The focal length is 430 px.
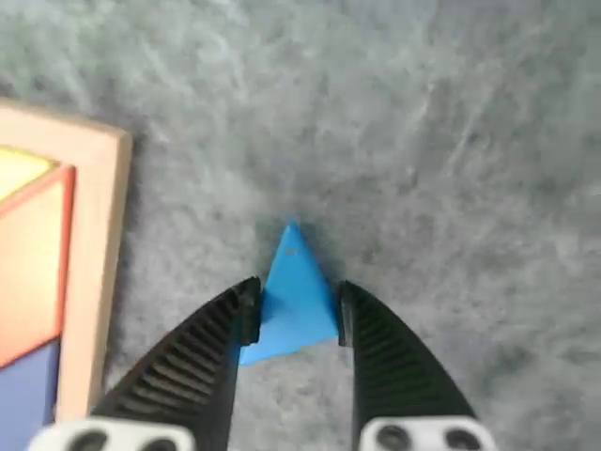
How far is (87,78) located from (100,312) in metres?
0.06

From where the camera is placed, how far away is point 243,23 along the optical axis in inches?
3.90

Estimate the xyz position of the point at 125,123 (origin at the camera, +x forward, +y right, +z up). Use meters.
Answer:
(0.108, -0.043, 0.024)

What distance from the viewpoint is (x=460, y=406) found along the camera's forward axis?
0.262ft

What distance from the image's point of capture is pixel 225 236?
118mm

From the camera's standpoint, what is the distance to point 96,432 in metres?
0.07

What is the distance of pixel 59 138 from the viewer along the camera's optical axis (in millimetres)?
101

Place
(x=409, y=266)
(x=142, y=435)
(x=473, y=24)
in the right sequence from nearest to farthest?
(x=142, y=435) → (x=473, y=24) → (x=409, y=266)

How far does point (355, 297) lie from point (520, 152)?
0.181ft

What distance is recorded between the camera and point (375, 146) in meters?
0.11

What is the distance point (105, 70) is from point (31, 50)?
0.02 meters

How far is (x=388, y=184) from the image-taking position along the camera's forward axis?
0.11m

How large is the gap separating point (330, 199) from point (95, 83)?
0.07 m

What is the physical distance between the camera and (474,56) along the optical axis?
10.0 cm

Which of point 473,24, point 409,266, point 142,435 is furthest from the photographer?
point 409,266

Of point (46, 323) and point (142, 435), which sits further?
point (46, 323)

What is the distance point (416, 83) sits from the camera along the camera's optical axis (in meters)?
0.10

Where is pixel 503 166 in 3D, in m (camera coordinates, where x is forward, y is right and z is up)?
(0.108, 0.053, 0.014)

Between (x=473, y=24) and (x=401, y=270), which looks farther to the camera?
(x=401, y=270)

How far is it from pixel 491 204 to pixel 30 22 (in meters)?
0.12

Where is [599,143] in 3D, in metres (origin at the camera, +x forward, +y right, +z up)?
(0.105, 0.075, 0.019)

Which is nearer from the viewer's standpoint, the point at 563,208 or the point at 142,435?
the point at 142,435

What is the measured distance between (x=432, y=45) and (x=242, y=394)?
0.11 meters
